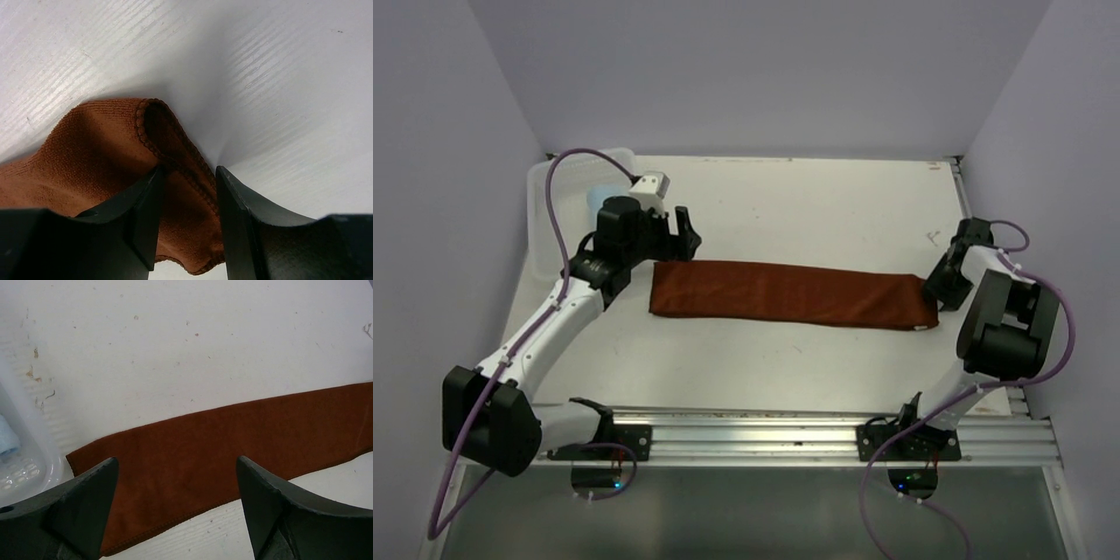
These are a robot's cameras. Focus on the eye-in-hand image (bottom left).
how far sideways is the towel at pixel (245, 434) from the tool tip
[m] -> The arm's lateral step to align the jaws with the towel at pixel (245, 434) is 0.099m to the right.
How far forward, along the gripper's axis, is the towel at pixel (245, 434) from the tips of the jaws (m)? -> The forward offset of the towel at pixel (245, 434) from the gripper's fingertips along the gripper's axis is 0.152m.
